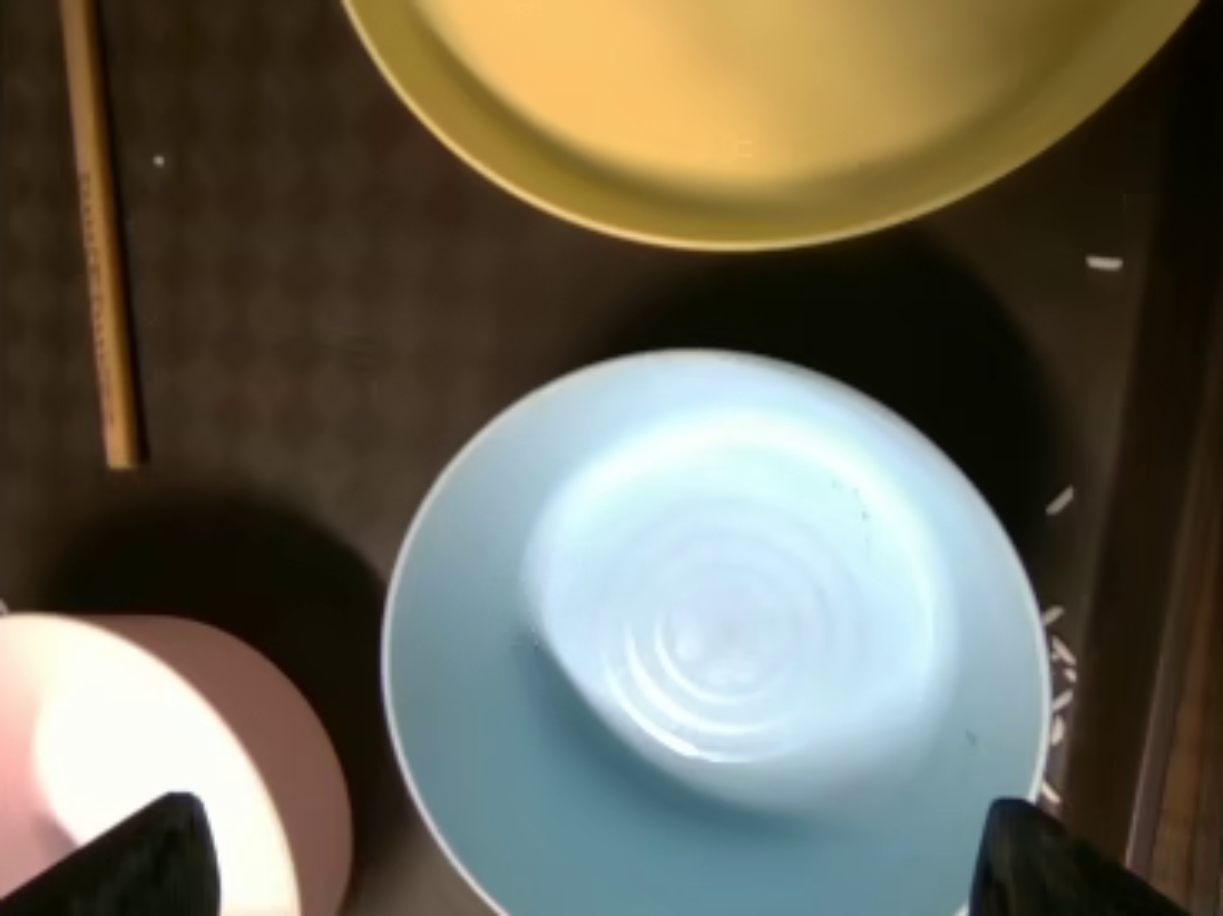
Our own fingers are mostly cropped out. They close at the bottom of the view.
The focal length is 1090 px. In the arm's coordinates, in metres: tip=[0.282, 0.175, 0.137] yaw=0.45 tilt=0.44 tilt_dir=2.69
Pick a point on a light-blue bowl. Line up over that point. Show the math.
Light-blue bowl: pixel (720, 690)
Spot straight below the gripper: (773, 602)
Error right in the picture ≈ -0.011 m
Error up in the picture ≈ -0.021 m
Picture right, in the arm's axes = (cos(yaw), sin(yaw)) = (cos(0.45), sin(0.45)) = (0.900, 0.435)
Picture up, in the arm's axes = (-sin(yaw), cos(yaw)) = (-0.435, 0.900)
Move = error right * picture right + error up * picture up = -0.011 * (0.900, 0.435) + (-0.021) * (-0.435, 0.900) = (-0.001, -0.024) m
Target = tip + move = (0.282, 0.175) + (-0.001, -0.024) = (0.281, 0.151) m
Length of the move = sqrt((-0.001)^2 + (-0.024)^2) = 0.024 m
Lined up to begin with (within 0.02 m)? 0.024 >= 0.02, so no
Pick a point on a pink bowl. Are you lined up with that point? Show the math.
Pink bowl: pixel (51, 717)
Spot straight below the gripper: (773, 602)
Error right in the picture ≈ -0.189 m
Error up in the picture ≈ -0.043 m
Picture right, in the arm's axes = (cos(yaw), sin(yaw)) = (cos(0.45), sin(0.45)) = (0.900, 0.435)
Picture up, in the arm's axes = (-sin(yaw), cos(yaw)) = (-0.435, 0.900)
Move = error right * picture right + error up * picture up = -0.189 * (0.900, 0.435) + (-0.043) * (-0.435, 0.900) = (-0.151, -0.121) m
Target = tip + move = (0.282, 0.175) + (-0.151, -0.121) = (0.131, 0.054) m
Length of the move = sqrt((-0.151)^2 + (-0.121)^2) = 0.193 m
Lined up (within 0.02 m)? 0.193 >= 0.02, so no
